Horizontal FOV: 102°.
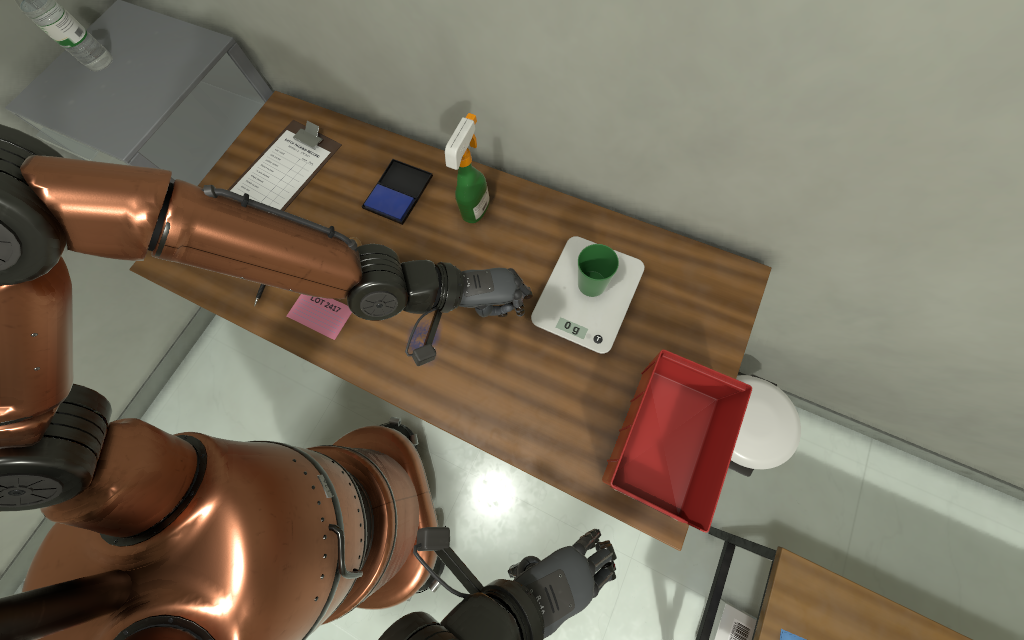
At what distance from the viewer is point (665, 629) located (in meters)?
1.29

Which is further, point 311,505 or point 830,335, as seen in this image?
point 830,335

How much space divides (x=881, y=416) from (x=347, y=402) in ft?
5.86

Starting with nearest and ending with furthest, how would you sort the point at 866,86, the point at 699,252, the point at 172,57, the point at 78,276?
the point at 866,86
the point at 699,252
the point at 172,57
the point at 78,276

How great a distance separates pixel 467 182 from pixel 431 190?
7.11 inches

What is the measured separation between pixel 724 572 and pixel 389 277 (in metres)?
1.30

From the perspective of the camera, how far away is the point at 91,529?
523 mm

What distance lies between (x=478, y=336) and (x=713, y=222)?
20.92 inches

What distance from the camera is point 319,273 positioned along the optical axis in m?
0.43

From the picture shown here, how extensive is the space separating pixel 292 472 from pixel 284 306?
1.227 feet

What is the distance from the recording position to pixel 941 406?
1074 mm

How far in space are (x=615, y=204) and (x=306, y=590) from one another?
913 mm

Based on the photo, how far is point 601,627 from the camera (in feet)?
4.26

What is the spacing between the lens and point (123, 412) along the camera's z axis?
1549 millimetres

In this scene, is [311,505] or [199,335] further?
[199,335]

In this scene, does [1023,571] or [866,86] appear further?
[1023,571]

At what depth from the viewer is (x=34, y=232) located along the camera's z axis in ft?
0.98

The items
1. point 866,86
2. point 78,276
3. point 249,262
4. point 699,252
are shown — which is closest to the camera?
point 249,262

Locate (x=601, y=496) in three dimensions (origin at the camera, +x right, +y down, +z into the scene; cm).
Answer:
(15.8, 31.2, 73.7)

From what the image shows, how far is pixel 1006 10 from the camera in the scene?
40.4 centimetres

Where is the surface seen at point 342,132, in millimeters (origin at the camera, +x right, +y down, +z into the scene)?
(-427, -473, 1049)

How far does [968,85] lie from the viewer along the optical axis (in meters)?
0.47

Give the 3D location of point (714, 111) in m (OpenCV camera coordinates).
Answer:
(0.307, -0.316, 0.631)
